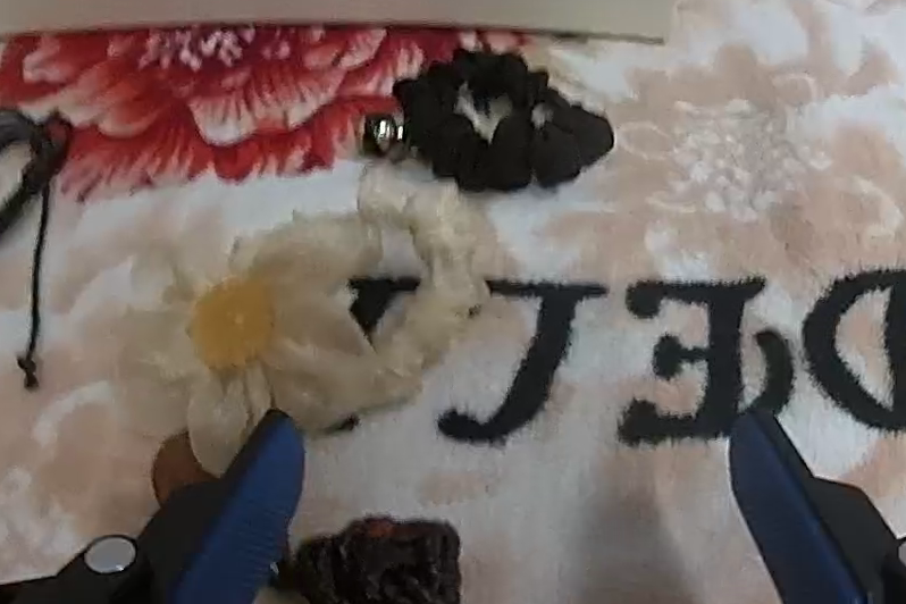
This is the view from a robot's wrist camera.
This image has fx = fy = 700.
Cutting away the image from the top down, is the black scrunchie at (501, 135) gone before the cream flower scrunchie at (319, 323)? -> Yes.
If a cloth is pulled across the picture starting from the right edge, which gets covered first: the black scrunchie at (501, 135) or the cream flower scrunchie at (319, 323)? -> The black scrunchie.
Suppose the cream flower scrunchie at (319, 323) and the black scrunchie at (501, 135) switched positions. On which side of the cream flower scrunchie at (319, 323) would the black scrunchie at (501, 135) then be, right or left? -> Left.
If the photo is cropped starting at the upper edge, would the cream flower scrunchie at (319, 323) be removed before the black scrunchie at (501, 135)? -> No.
